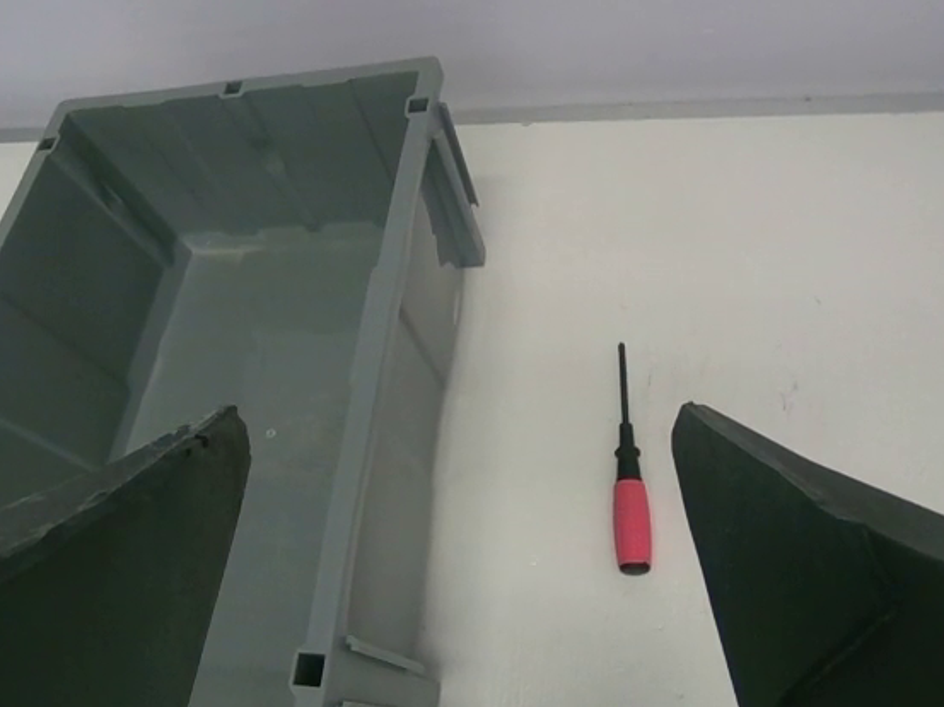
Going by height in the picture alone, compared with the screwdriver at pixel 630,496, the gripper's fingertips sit higher.
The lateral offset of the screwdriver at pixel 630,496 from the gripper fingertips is 10 cm to the right.
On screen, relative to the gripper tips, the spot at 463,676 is lower.
